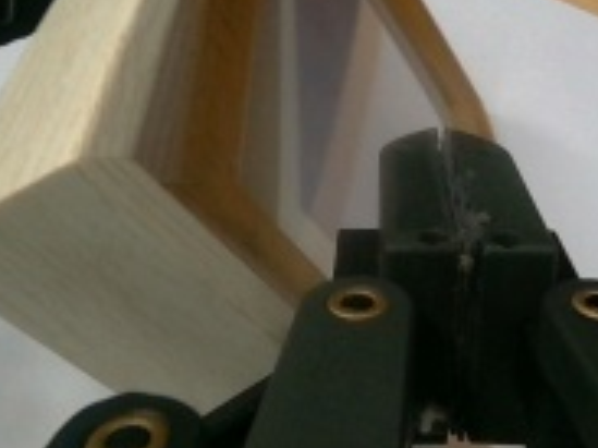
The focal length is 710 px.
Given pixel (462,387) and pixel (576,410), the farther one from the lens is pixel (462,387).
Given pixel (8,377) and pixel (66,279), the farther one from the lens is pixel (8,377).
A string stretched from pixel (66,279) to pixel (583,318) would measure 5.9 cm.
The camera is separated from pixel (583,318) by 6.9 cm.
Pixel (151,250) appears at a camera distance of 8.4 cm.
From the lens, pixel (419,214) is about 8.9 cm away.
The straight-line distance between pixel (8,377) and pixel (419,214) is 25.6 cm.
